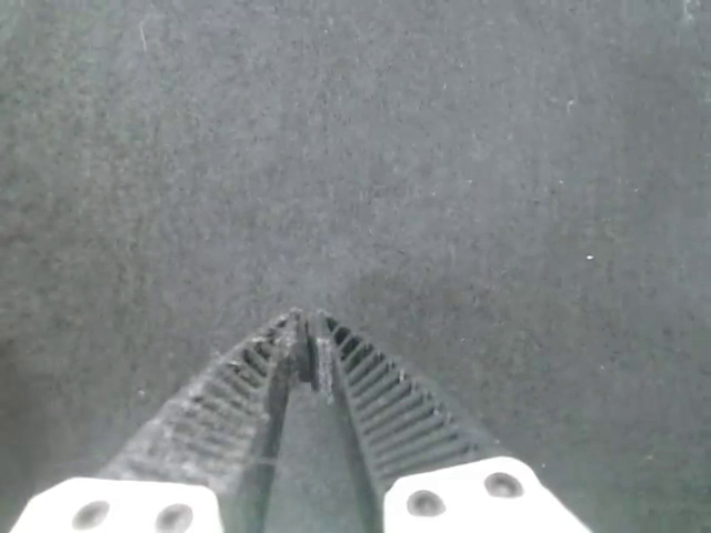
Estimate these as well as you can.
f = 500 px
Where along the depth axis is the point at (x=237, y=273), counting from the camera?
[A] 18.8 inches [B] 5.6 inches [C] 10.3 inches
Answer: [B] 5.6 inches
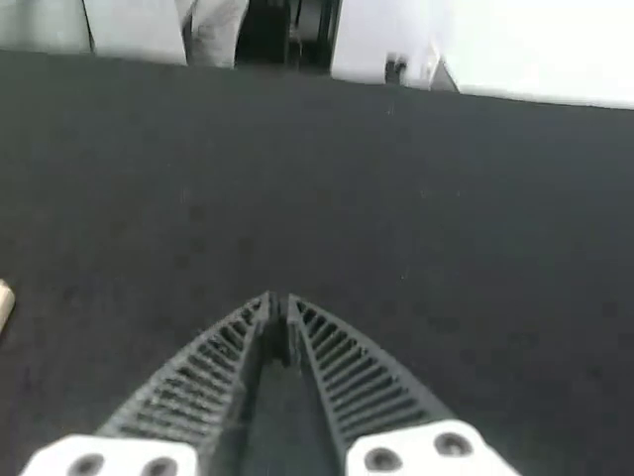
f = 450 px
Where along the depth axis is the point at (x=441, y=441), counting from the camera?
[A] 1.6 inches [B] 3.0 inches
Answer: [B] 3.0 inches
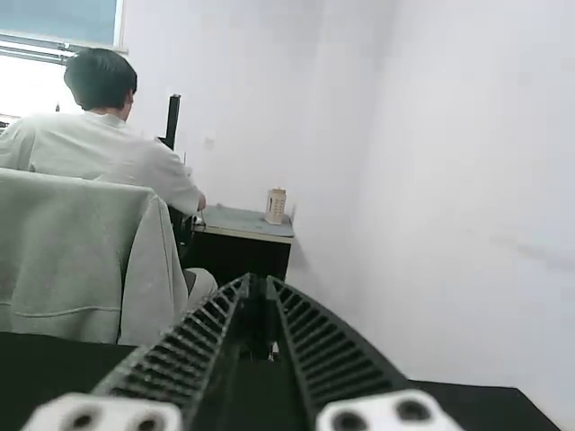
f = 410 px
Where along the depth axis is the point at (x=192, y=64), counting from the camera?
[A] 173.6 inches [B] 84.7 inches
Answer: [B] 84.7 inches
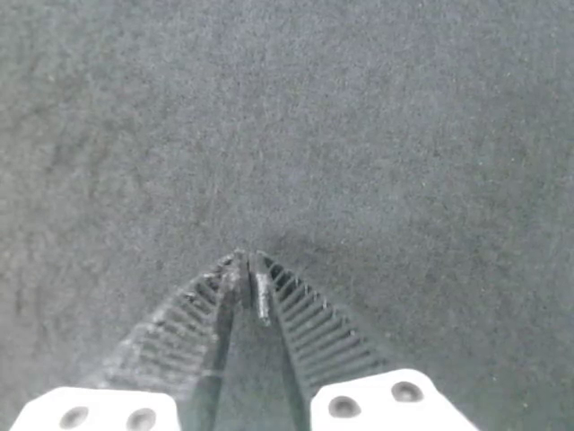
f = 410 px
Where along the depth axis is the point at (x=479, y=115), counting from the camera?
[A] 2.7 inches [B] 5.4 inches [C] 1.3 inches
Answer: [B] 5.4 inches
